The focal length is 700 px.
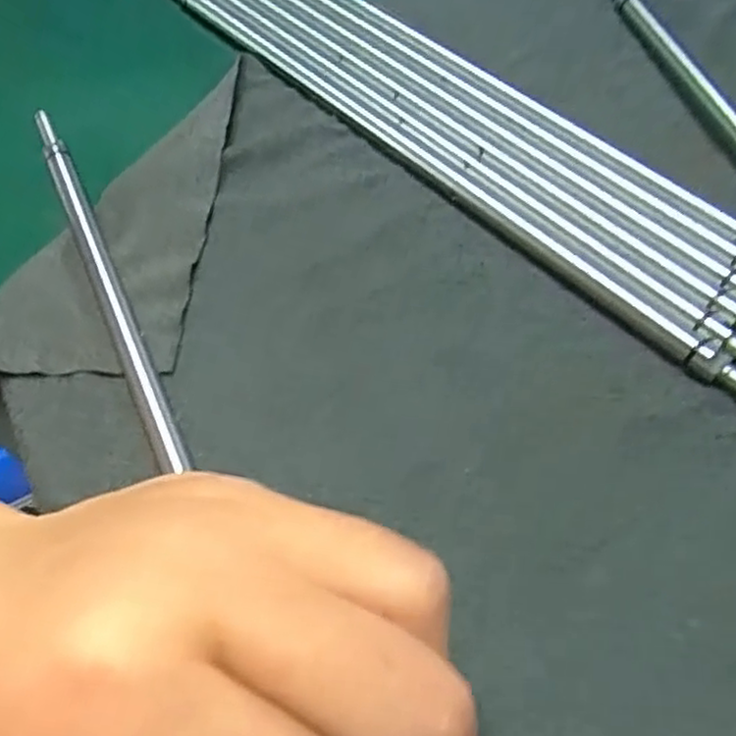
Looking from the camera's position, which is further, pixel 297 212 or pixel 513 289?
pixel 297 212

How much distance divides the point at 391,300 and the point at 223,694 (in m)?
0.122

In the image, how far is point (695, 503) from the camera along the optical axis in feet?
0.509

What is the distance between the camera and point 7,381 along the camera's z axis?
0.186m

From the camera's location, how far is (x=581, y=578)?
0.149 meters

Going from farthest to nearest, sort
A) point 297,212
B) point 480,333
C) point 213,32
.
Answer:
point 213,32 > point 297,212 > point 480,333

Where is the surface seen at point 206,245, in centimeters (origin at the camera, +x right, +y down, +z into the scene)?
(-4.8, -3.6, 21.0)

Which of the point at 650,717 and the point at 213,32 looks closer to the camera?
the point at 650,717

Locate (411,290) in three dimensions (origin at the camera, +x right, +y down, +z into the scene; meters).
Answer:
(0.012, -0.022, 0.195)

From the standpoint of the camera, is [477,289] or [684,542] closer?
[684,542]

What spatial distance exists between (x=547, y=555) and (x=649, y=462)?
0.033 m

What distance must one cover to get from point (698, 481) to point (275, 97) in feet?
0.598

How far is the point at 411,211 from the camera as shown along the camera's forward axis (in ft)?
0.691

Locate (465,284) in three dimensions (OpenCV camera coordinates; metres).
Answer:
(0.027, -0.023, 0.194)

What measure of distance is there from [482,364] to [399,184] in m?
0.069

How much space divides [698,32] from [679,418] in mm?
165

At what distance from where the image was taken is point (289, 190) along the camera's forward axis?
0.719 ft

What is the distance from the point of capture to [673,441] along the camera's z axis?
0.163 m

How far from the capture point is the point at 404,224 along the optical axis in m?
0.208

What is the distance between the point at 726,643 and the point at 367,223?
0.459 ft

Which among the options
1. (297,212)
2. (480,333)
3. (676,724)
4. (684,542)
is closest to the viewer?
(676,724)

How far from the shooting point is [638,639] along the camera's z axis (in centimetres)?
14.0

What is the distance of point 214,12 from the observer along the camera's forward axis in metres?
0.268
